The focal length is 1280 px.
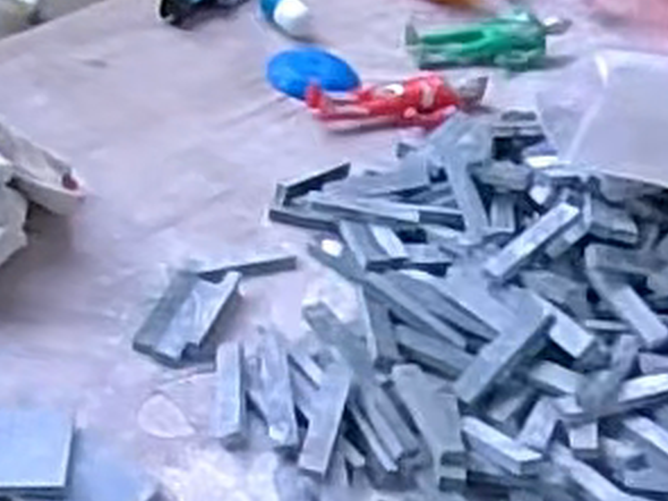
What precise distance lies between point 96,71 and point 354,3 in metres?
0.234

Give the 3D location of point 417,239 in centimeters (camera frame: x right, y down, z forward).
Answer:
(4.8, -0.6, 74.2)

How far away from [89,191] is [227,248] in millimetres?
90

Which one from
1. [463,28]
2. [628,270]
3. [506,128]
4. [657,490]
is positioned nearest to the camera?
[657,490]

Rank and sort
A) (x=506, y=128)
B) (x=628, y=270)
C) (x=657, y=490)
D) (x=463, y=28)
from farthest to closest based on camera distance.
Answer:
(x=463, y=28), (x=506, y=128), (x=628, y=270), (x=657, y=490)

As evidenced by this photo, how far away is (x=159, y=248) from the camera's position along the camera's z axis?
0.720m

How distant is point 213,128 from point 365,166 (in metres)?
0.105

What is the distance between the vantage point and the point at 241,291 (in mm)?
698

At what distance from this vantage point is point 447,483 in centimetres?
60.5

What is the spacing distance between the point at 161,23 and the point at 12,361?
33.3 cm

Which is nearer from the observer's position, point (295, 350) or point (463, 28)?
point (295, 350)

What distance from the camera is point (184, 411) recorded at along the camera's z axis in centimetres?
63.0

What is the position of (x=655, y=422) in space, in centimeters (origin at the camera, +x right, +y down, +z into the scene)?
(15.5, 8.3, 62.9)

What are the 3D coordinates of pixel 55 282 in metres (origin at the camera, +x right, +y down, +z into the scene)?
(-0.149, 0.017, 0.677)

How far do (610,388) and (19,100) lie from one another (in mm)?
406

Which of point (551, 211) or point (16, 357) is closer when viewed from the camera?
point (16, 357)

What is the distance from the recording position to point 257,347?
65.4 centimetres

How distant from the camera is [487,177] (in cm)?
76.1

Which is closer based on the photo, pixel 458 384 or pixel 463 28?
pixel 458 384

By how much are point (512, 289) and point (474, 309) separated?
2.6 centimetres

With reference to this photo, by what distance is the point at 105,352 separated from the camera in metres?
0.648

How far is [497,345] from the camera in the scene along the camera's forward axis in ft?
2.171

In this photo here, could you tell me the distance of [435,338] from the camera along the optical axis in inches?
26.85
